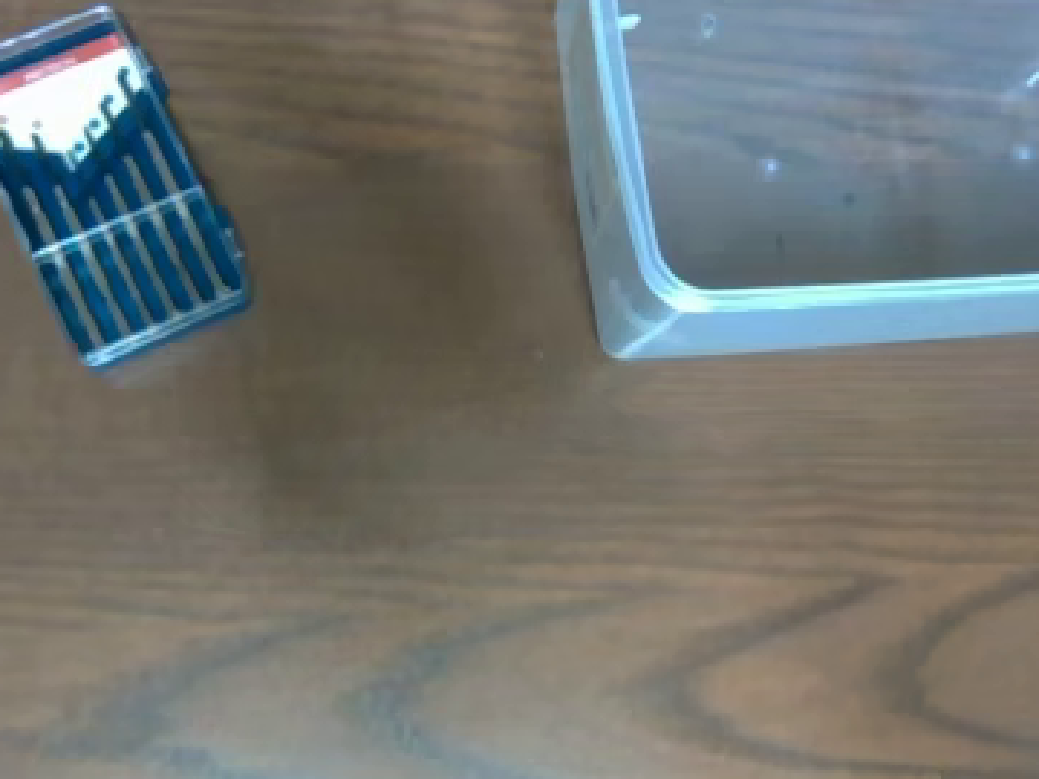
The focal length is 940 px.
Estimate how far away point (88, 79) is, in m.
0.369
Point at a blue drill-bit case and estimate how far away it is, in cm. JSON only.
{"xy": [122, 223], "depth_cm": 35.5}
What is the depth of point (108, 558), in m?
0.346
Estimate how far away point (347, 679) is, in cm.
34.9
